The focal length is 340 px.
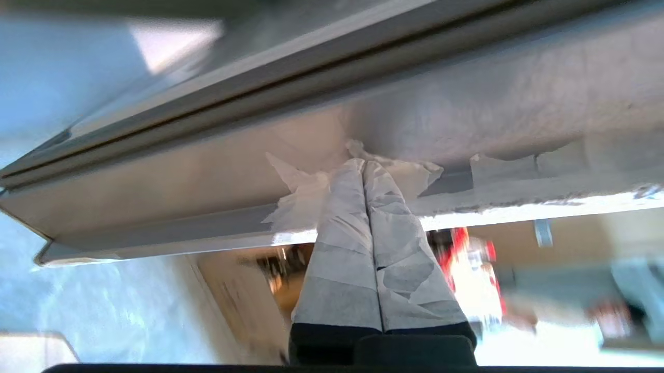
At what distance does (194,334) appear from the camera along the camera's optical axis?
1.241m

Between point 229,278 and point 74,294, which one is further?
point 229,278

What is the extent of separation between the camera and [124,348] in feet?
3.359

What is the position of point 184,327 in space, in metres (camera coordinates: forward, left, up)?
(1.211, 0.505, -0.486)

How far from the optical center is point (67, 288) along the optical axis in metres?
0.940

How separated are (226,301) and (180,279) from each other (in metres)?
0.190

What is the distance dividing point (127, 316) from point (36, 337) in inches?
8.86

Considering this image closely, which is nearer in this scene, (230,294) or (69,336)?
(69,336)

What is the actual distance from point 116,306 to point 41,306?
0.621 feet

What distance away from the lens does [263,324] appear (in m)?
1.277

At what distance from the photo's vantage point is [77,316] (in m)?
0.946

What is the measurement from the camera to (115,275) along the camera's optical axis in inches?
41.66

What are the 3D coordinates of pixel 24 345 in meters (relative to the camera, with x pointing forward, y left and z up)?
(0.841, 0.735, -0.379)

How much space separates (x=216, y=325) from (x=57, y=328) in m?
0.534

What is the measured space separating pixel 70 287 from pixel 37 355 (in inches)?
6.62

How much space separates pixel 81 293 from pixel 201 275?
41.4 centimetres

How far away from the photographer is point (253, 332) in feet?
4.370

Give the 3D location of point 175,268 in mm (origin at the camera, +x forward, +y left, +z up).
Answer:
(1243, 550, -283)

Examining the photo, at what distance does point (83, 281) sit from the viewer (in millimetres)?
980

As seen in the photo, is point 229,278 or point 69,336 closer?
point 69,336

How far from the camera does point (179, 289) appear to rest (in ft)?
4.044
